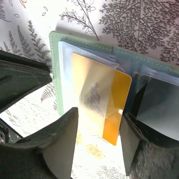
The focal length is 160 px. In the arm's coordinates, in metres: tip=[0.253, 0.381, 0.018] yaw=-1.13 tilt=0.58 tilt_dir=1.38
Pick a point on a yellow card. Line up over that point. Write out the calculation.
Yellow card: pixel (95, 85)
Going straight down, the gripper lands at: (98, 111)
Gap right in the image ≈ -0.002 m
Gap up in the image ≈ 0.026 m
Image right, in the arm's axes = (cos(yaw), sin(yaw)) = (cos(-1.13), sin(-1.13)) = (0.427, -0.904)
Image up, in the arm's axes = (-sin(yaw), cos(yaw)) = (0.904, 0.427)
Move = gap right × image right + gap up × image up = -0.002 × (0.427, -0.904) + 0.026 × (0.904, 0.427) = (0.023, 0.013) m
New position = tip + move = (0.253, 0.381) + (0.023, 0.013) = (0.276, 0.394) m
Length of the move = √(0.023² + 0.013²) = 0.026 m
Lined up to begin with (within 0.02 m)? 0.026 ≥ 0.02, so no
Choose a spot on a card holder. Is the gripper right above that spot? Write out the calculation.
Card holder: pixel (55, 67)
Going straight down, the gripper lands at: (98, 111)
Gap right in the image ≈ -0.052 m
Gap up in the image ≈ 0.030 m
Image right, in the arm's axes = (cos(yaw), sin(yaw)) = (cos(-1.13), sin(-1.13)) = (0.427, -0.904)
Image up, in the arm's axes = (-sin(yaw), cos(yaw)) = (0.904, 0.427)
Move = gap right × image right + gap up × image up = -0.052 × (0.427, -0.904) + 0.030 × (0.904, 0.427) = (0.005, 0.060) m
New position = tip + move = (0.253, 0.381) + (0.005, 0.060) = (0.258, 0.441) m
Length of the move = √(0.005² + 0.060²) = 0.060 m
Lined up (within 0.02 m)? 0.060 ≥ 0.02, so no
